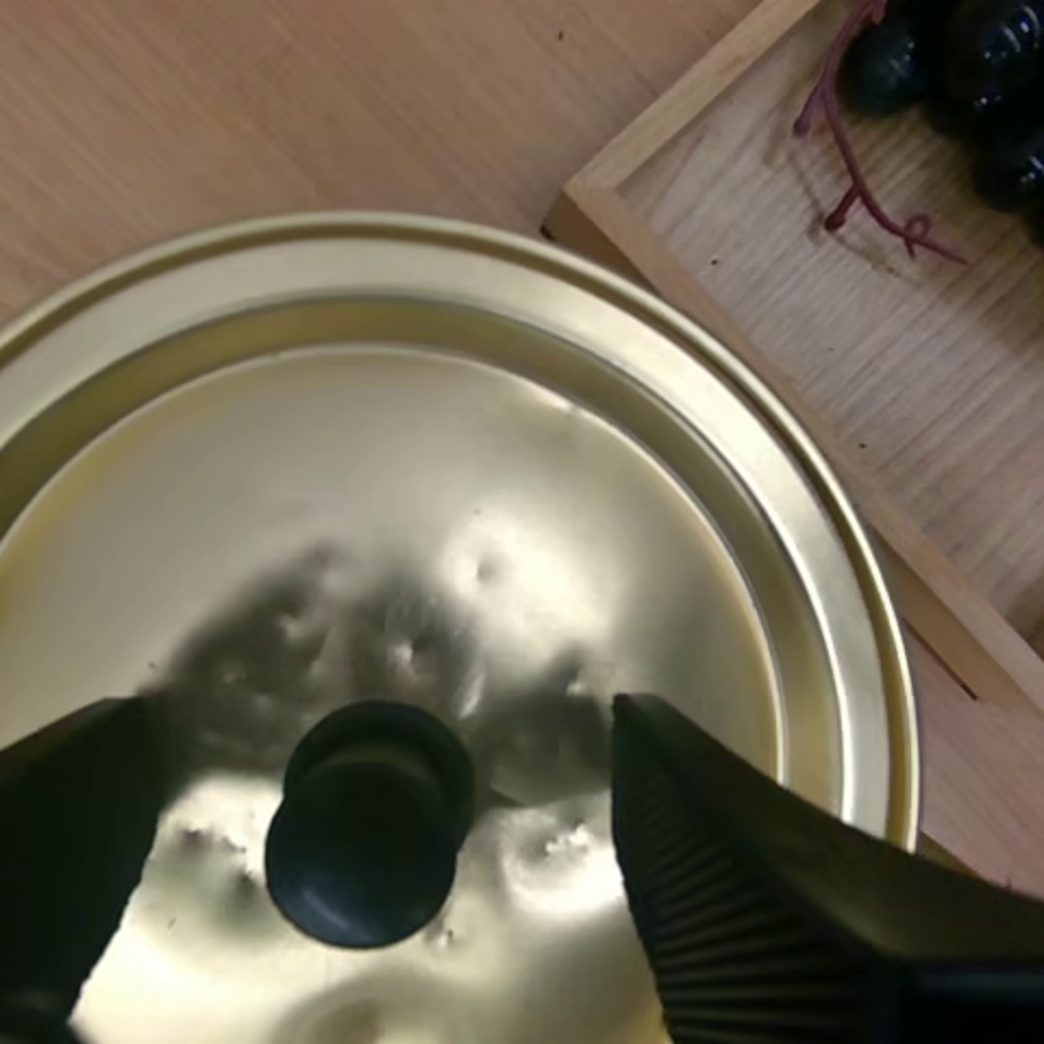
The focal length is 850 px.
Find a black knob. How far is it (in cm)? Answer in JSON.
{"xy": [373, 823], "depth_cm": 10.0}
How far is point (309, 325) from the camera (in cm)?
12.9
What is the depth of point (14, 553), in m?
0.126
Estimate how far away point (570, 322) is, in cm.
13.0
